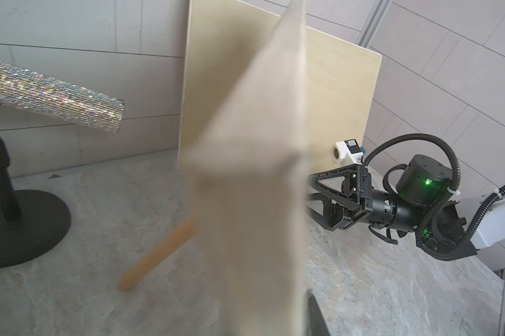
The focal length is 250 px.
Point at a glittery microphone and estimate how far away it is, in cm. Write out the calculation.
Position in the image: (18, 87)
Endpoints: (19, 108), (32, 71)
Size in pixels = sqrt((32 - 19)^2 + (108 - 71)^2) = 39 px
True size: about 3.5 cm
Distance from the camera = focal length * true size / size in pixels = 250 * 3.5 / 39 = 22.4 cm
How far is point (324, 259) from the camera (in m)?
0.497
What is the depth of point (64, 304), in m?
0.304
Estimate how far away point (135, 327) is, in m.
0.314
